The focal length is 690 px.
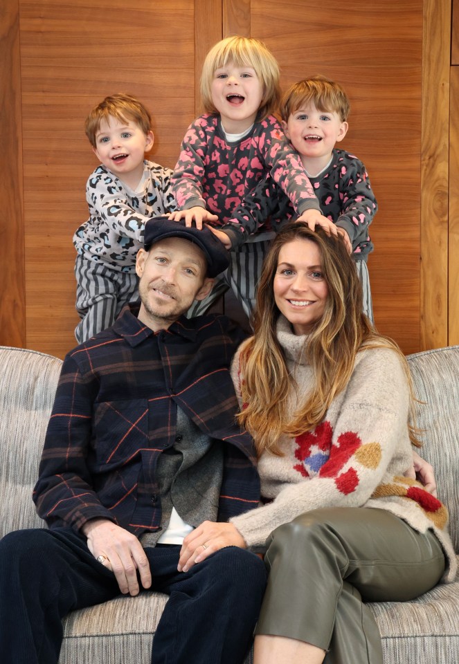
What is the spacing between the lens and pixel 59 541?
1.55 m

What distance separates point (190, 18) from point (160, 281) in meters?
1.17

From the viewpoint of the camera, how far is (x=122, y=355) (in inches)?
72.6

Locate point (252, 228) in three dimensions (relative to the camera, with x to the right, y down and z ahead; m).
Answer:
(0.07, -0.33, 2.18)

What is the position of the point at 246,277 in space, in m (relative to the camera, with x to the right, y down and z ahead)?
(0.06, -0.19, 2.38)

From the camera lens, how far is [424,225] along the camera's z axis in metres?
2.58

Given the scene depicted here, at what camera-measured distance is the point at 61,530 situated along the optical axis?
1600 mm

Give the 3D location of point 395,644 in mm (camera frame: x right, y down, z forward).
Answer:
(349, 657, 1445)

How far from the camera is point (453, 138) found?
2549 mm

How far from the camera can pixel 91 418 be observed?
1804 mm

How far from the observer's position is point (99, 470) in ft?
5.83

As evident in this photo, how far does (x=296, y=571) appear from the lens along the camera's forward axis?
138 cm

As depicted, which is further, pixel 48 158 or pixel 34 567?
pixel 48 158

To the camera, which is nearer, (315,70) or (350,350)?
(350,350)

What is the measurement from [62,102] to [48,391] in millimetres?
1097

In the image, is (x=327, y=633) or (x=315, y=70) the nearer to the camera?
(x=327, y=633)

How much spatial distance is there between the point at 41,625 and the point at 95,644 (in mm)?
149

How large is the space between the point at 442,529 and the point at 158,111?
1.72 m

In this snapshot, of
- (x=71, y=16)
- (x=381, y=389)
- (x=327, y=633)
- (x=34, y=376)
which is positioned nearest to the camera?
(x=327, y=633)

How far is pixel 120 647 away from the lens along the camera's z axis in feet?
4.78

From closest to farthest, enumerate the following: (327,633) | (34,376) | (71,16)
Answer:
(327,633) < (34,376) < (71,16)

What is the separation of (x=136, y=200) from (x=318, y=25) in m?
0.93

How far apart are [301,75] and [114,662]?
2003 millimetres
